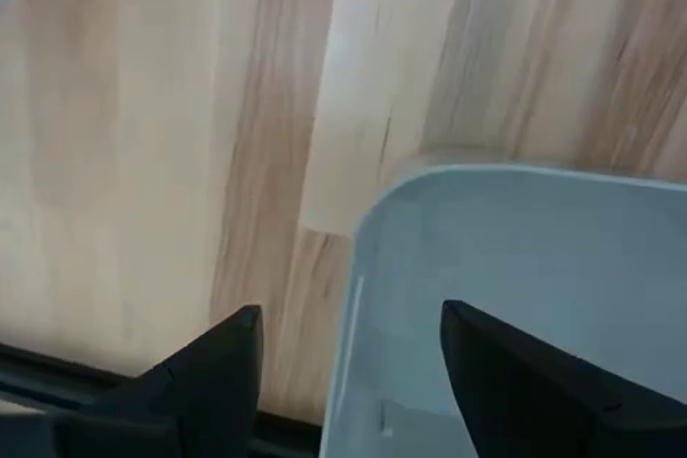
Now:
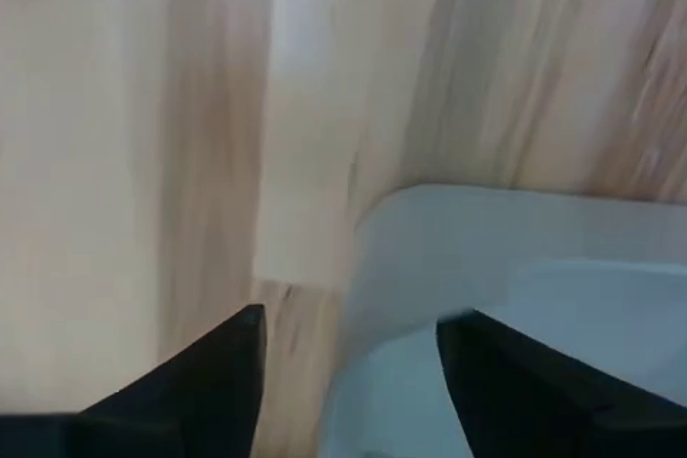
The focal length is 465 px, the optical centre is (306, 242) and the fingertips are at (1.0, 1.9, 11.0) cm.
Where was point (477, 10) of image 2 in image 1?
[485, 14]
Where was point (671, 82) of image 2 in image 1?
[642, 72]
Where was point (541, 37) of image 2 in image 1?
[535, 35]
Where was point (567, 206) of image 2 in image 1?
[558, 169]
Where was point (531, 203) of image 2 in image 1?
[527, 172]
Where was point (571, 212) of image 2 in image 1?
[560, 180]
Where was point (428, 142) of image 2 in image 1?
[445, 119]
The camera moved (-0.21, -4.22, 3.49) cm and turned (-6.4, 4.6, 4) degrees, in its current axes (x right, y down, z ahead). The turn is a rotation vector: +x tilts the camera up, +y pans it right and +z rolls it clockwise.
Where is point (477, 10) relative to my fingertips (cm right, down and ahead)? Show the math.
Same point in image 1: (485, 14)
Lens distortion: small
Without the rotation = (485, 14) rotated by (6.4, -4.6, -4) degrees = (435, -59)
Shift in y = -59 - 10 = -69 px
Pixels from centre = -59 - 242 = -301 px
Depth = (focal length * move down - pixels from centre * move ahead) / shift = (465 * (-4.22) - (-301) * 3.49) / (-69) = (-1962.3 - (-1050.49)) / (-69) = -911.81 / (-69) = 13.2 cm
Right of the camera = (x - centre x) * depth / focal length = (477 - 306) * 13.2 / 465 = 4.9 cm
Down from the camera = (y - centre y) * depth / focal length = (10 - 242) * 13.2 / 465 = -6.6 cm
From the fingertips = (right, down, depth) - fingertips = (4.9, -6.6, 13.2) - (1.0, 1.9, 11.0) = (3.9, -8.5, 2.2) cm
If I closed now, would that point be between the fingertips? no
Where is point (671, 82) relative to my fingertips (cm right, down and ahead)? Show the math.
Same point in image 1: (642, 72)
Lens distortion: small
Without the rotation = (642, 72) rotated by (6.4, -4.6, -4) degrees = (589, -1)
Shift in y = -1 - 82 = -83 px
Pixels from centre = -1 - 242 = -243 px
Depth = (focal length * move down - pixels from centre * move ahead) / shift = (465 * (-4.22) - (-243) * 3.49) / (-83) = (-1962.3 - (-848.07)) / (-83) = -1114.23 / (-83) = 13.4 cm
Right of the camera: about 10.7 cm
Down from the camera: about -4.7 cm
From the fingertips = (right, down, depth) - fingertips = (10.7, -4.7, 13.4) - (1.0, 1.9, 11.0) = (9.7, -6.6, 2.4) cm
If I closed now, would that point be between the fingertips? no
